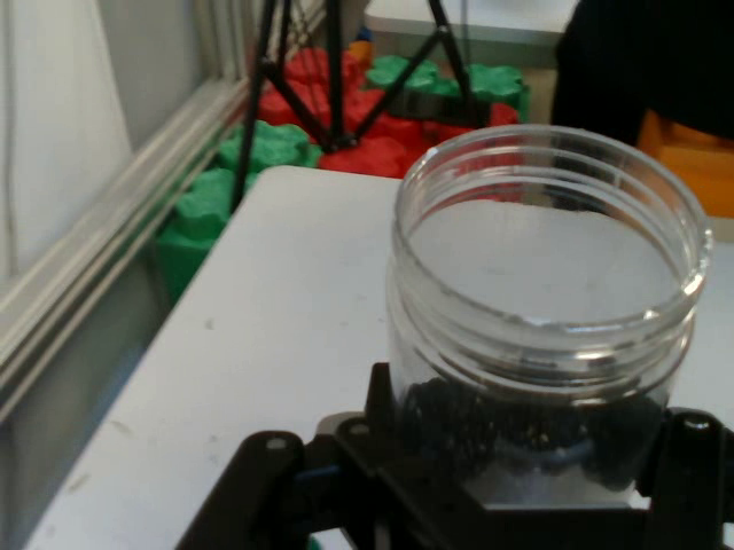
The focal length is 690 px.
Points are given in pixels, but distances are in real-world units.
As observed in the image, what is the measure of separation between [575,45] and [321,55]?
0.459m

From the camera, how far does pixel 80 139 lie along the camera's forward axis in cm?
82.6

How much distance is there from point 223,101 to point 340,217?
1.247 ft

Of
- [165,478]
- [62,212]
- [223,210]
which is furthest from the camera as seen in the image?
[223,210]

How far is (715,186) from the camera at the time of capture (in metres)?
0.808

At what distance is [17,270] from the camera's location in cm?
72.5

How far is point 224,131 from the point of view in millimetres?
1041

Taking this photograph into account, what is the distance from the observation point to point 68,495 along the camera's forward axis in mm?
503

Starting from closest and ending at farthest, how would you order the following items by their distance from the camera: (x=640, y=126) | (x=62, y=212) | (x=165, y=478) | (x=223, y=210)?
(x=165, y=478) → (x=62, y=212) → (x=223, y=210) → (x=640, y=126)

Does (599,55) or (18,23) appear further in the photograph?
(599,55)

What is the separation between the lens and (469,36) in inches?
49.56

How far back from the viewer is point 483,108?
3.635 ft

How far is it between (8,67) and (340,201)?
36.4 centimetres

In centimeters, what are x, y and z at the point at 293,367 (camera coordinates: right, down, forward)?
(-6.5, 8.0, 60.3)

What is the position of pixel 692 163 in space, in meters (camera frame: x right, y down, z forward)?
(0.371, -0.128, 0.800)

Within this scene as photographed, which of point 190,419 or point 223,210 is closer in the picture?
point 190,419

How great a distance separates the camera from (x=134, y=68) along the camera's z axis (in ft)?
3.016

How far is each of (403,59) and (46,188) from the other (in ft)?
2.382

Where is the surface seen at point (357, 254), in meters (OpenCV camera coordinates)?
(-0.011, -0.021, 0.730)

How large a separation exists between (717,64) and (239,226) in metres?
0.531

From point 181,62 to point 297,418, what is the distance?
68.5 centimetres

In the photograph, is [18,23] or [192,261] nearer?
[18,23]

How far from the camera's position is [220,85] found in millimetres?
1091
